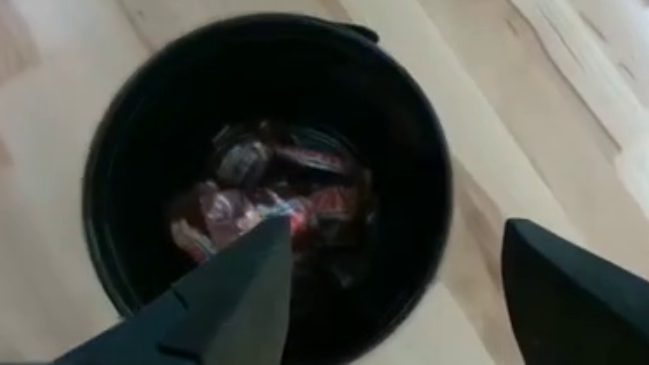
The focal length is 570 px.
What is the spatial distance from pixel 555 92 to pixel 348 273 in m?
0.179

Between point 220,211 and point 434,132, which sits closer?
point 434,132

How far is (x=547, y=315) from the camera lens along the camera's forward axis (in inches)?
3.36

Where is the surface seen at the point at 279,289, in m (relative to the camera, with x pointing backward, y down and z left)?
(-0.095, 0.017, 0.007)

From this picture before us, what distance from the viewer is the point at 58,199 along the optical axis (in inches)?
13.31

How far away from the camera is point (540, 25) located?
14.29 inches

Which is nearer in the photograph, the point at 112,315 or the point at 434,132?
the point at 434,132

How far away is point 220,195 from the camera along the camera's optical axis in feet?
0.851

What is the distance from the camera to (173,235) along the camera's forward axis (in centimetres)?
26.9

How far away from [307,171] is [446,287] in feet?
0.380

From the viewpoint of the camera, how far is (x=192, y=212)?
26.2 centimetres

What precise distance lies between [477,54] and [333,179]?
143mm

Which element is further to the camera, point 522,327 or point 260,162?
point 260,162

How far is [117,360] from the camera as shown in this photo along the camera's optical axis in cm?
5.9

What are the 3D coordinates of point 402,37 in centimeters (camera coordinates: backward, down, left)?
(-35.9, -9.4, -5.1)

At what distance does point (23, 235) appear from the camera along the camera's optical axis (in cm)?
33.4

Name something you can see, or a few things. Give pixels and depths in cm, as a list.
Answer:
- black cup (129, 138): 24.4 cm

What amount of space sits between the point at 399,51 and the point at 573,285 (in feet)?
0.980
